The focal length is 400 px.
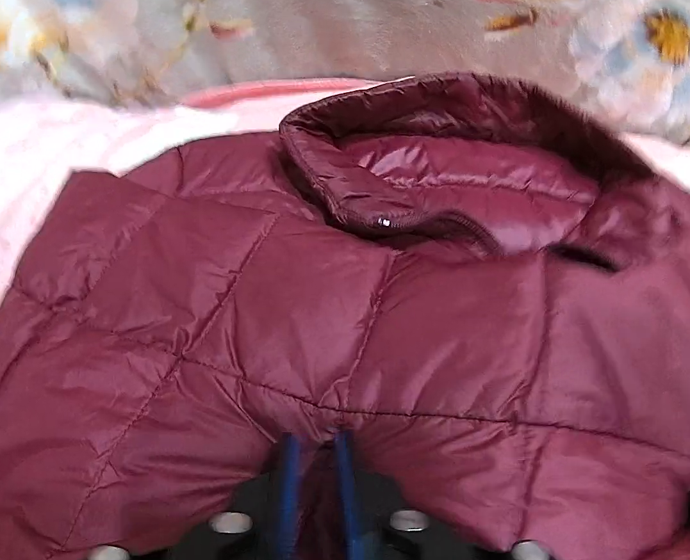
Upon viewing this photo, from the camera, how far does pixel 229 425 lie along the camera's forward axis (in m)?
0.114

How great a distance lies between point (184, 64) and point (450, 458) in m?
0.425

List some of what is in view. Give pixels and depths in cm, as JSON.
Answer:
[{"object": "maroon quilted puffer jacket", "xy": [287, 315], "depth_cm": 14.7}]

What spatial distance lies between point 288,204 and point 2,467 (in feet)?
0.588

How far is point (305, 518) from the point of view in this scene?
94 millimetres

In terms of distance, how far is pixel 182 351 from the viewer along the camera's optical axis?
0.444 feet

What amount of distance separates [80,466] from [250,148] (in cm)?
20.1

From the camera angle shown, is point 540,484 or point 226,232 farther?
point 226,232

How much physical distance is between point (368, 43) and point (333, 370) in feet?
1.077

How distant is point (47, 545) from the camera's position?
7.5 cm

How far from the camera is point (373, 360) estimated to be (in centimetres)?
13.0

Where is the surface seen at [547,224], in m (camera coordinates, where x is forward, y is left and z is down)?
(0.206, -0.116, -0.035)

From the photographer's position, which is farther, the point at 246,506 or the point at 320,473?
the point at 320,473

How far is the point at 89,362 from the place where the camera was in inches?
4.87

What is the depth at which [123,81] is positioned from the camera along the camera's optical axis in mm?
365

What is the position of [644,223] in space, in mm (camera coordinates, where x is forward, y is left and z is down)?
(180, -172, -41)

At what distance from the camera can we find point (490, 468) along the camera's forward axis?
0.099m

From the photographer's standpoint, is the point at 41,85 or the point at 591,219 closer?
the point at 591,219
